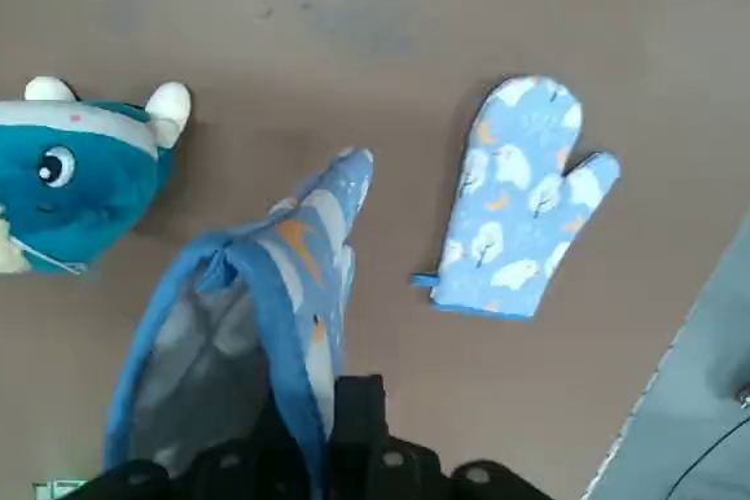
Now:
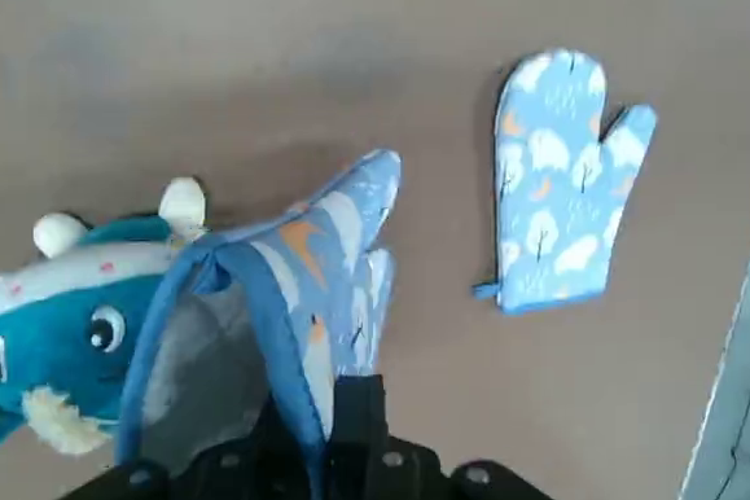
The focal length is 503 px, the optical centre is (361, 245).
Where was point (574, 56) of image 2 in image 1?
[558, 87]
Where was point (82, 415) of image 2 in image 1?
[11, 234]
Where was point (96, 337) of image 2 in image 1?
[45, 170]
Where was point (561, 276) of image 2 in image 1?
[496, 289]
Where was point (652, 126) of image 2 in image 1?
[613, 178]
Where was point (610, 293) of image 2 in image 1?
[538, 323]
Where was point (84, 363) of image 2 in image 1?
[28, 189]
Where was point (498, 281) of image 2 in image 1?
[436, 275]
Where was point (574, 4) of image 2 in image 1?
[571, 43]
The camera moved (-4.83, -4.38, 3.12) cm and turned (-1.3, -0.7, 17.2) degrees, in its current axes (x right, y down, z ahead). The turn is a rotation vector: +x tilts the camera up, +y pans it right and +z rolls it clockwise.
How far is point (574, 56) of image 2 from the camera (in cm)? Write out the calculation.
Same point in image 1: (558, 87)
Lens distortion: small
With the camera's turn undone = (558, 87) rotated by (1.3, 0.7, -17.2) degrees = (509, 21)
Parallax in x = 509 − 574 = -65 px
Pixels from centre = 509 − 361 = 148 px
Depth = (focal length × move right − pixels from centre × move ahead) ÷ parallax = (503 × (-4.83) − 148 × 3.12) ÷ (-65) = (-2429.49 − 461.76) ÷ (-65) = -2891.25 ÷ (-65) = 44.5 cm
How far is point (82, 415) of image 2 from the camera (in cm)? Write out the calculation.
Same point in image 1: (11, 234)
Lens distortion: small
With the camera's turn undone = (11, 234) rotated by (1.3, 0.7, -17.2) degrees = (31, 325)
Parallax in y = 325 − 415 = -90 px
Pixels from centre = 325 − 245 = 80 px
Depth = (focal length × move down − pixels from centre × move ahead) ÷ parallax = (503 × (-4.38) − 80 × 3.12) ÷ (-90) = (-2203.14 − 249.6) ÷ (-90) = -2452.74 ÷ (-90) = 27.3 cm
